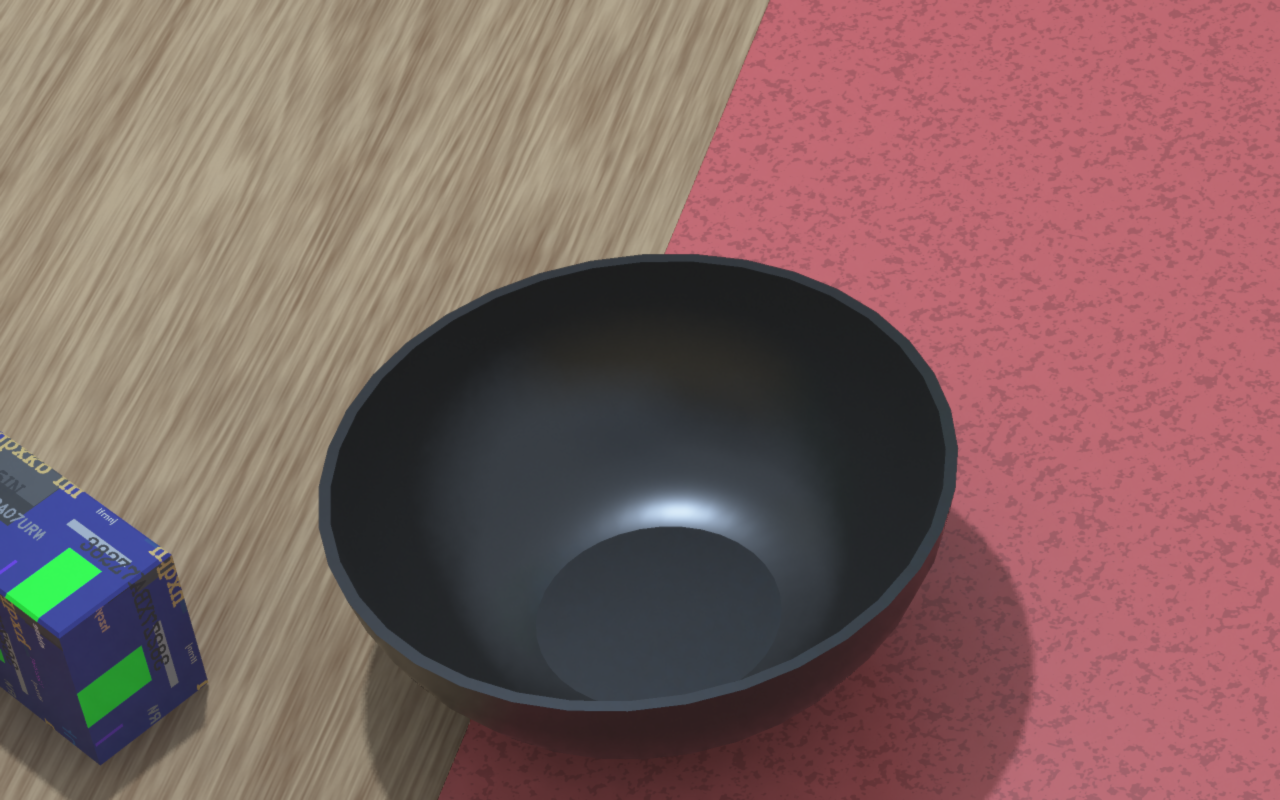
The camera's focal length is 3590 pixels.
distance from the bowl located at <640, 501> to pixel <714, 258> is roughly 6.6 cm
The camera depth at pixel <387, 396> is 90.1 cm.
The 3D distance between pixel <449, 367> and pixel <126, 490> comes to 10.6 cm.
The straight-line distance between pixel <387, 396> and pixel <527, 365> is 4.3 cm.
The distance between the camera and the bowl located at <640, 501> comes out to 93.0 cm.
